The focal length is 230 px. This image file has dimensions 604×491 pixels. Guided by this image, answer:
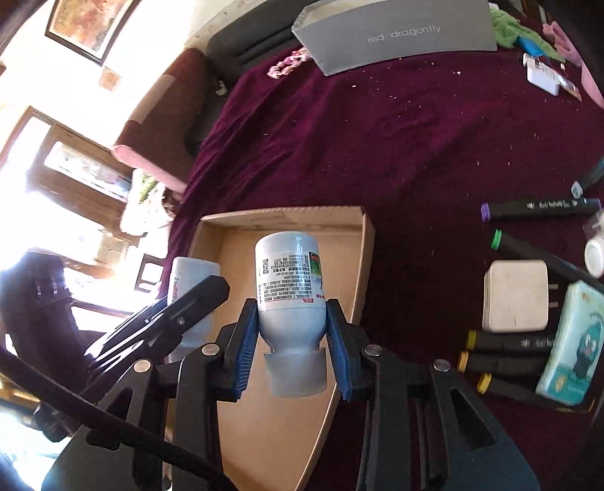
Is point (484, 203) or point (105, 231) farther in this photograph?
point (105, 231)

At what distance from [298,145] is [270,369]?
0.243 metres

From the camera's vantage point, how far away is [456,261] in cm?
13.5

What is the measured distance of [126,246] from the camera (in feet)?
8.188

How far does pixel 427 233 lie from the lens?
154 mm

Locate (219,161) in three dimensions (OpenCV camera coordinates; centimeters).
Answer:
(-10.9, -13.3, 33.2)

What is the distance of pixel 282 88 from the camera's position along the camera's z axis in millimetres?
324

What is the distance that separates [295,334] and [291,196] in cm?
17.8

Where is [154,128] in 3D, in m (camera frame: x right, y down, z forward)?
(-0.727, -0.641, 0.976)

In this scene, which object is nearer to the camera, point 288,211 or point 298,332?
point 298,332

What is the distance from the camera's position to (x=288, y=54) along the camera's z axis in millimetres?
374

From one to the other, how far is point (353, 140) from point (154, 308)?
0.244 metres

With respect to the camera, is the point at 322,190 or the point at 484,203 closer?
the point at 484,203

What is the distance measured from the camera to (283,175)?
0.856 feet

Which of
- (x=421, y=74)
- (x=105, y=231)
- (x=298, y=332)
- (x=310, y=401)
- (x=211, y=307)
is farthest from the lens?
(x=105, y=231)

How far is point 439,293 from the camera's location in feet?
0.451

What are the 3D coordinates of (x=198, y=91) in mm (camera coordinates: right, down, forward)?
(-579, -990, 1153)

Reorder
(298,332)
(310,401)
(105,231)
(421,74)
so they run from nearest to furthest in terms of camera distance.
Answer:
(298,332), (310,401), (421,74), (105,231)

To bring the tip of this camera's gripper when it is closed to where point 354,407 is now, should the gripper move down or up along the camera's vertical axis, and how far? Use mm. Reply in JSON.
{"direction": "down", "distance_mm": 85}

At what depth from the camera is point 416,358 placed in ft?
0.432

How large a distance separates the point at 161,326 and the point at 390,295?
15.1 cm

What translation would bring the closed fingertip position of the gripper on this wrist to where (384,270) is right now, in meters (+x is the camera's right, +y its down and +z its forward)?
(0.071, -0.019, 0.037)

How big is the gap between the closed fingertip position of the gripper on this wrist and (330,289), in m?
0.064

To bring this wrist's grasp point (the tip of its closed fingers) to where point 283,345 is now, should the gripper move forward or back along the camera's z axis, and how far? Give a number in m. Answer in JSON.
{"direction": "back", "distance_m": 0.037}

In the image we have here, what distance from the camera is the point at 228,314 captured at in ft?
0.784

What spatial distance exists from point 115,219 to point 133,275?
5.823 feet

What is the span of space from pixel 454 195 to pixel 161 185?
1735 millimetres
